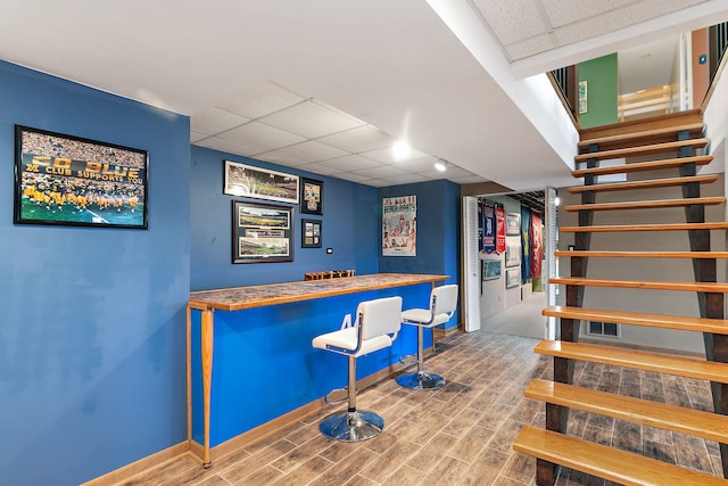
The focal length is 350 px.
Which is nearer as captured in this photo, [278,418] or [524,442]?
[524,442]

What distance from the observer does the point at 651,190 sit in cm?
468

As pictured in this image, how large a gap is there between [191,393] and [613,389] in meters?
4.02

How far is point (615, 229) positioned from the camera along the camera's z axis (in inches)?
112

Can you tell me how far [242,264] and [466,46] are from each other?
3404 millimetres

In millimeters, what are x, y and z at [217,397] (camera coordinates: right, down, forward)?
(-1035, 1095, 2447)

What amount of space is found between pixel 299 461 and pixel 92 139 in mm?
2488

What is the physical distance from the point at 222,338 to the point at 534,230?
1043cm

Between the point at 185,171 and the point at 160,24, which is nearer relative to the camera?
the point at 160,24

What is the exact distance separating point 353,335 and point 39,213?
216 centimetres

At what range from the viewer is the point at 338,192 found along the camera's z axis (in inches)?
216

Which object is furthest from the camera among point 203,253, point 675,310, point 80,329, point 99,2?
point 675,310

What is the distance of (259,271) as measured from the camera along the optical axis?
4.36 meters

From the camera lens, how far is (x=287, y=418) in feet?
9.48

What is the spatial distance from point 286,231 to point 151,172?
2.32 metres

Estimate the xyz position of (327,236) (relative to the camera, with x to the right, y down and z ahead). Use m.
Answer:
(-0.56, -0.10, 5.27)

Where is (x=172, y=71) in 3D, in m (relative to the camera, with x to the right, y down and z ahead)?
(-1.07, -0.96, 1.93)

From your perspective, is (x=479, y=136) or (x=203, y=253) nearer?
(x=479, y=136)

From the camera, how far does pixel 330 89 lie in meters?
2.15

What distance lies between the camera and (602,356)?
2238mm

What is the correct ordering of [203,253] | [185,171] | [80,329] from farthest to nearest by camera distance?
[203,253], [185,171], [80,329]

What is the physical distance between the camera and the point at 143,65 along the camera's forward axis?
188 centimetres

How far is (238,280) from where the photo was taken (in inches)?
163
